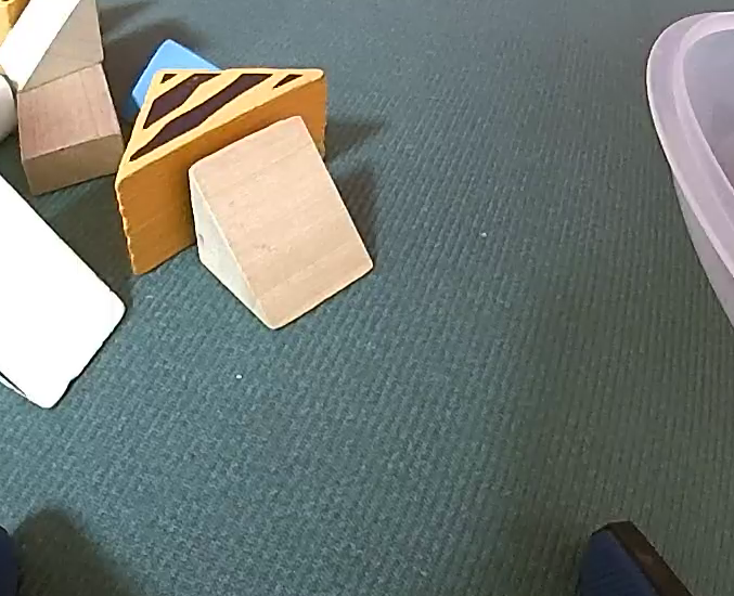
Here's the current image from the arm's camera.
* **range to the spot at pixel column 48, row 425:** 5 inches
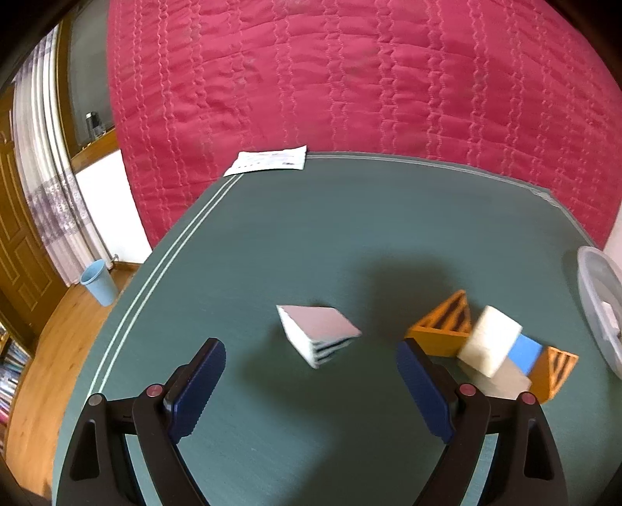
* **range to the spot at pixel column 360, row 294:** 7 inches
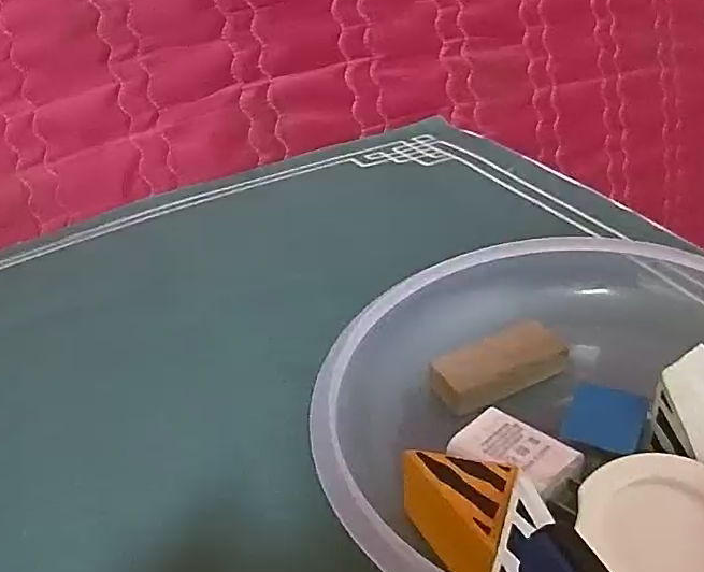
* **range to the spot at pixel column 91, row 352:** 14 inches
